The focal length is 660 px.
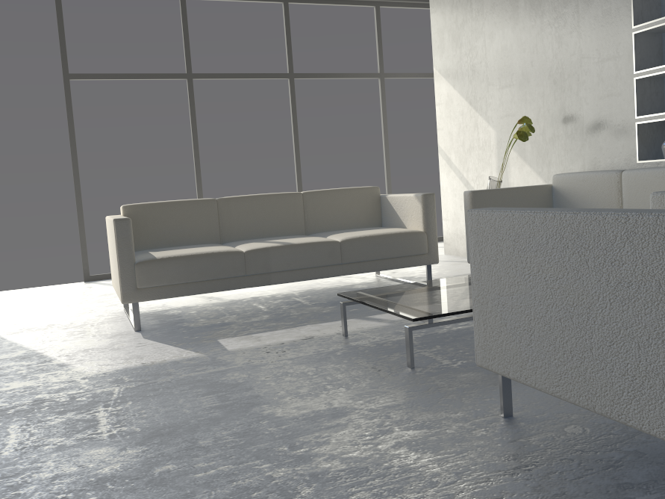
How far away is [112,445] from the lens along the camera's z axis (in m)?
1.89

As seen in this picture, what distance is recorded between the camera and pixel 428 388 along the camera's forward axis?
2179 mm

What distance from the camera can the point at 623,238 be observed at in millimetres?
1289

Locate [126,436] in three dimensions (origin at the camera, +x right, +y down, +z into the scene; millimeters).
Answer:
(-599, 544, 1954)

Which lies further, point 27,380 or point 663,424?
point 27,380

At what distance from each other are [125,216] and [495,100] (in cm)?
280

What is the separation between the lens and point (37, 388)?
255 centimetres

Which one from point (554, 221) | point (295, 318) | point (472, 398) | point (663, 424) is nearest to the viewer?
point (663, 424)

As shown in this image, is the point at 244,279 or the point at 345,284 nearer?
the point at 244,279

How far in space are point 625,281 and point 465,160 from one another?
4.20 m

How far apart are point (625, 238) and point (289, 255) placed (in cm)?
257

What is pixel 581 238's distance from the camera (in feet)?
4.58

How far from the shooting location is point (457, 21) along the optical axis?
17.3 feet

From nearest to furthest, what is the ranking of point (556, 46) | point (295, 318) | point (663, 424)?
point (663, 424), point (295, 318), point (556, 46)

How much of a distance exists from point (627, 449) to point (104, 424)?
1496 mm

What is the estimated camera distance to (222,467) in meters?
1.68

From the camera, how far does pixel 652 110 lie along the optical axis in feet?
12.3

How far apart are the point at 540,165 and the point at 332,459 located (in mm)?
3381

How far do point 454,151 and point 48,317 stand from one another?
3.35m

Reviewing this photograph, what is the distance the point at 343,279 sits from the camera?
188 inches

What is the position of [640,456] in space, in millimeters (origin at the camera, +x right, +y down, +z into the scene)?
(727, 487, 1552)

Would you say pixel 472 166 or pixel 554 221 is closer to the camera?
pixel 554 221

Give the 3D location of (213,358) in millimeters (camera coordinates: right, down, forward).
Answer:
(-497, 455, 2781)
